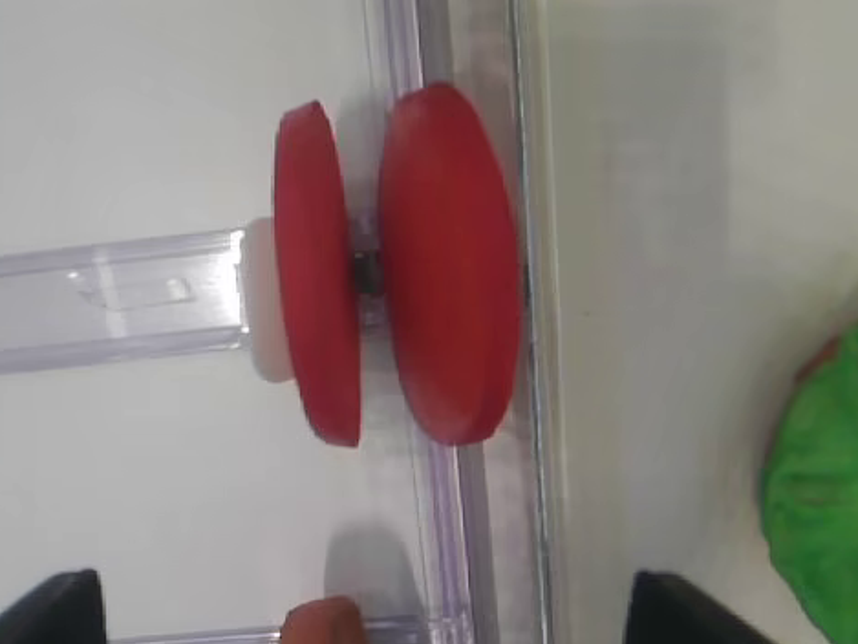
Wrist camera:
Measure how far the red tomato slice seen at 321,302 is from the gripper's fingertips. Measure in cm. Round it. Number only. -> 8
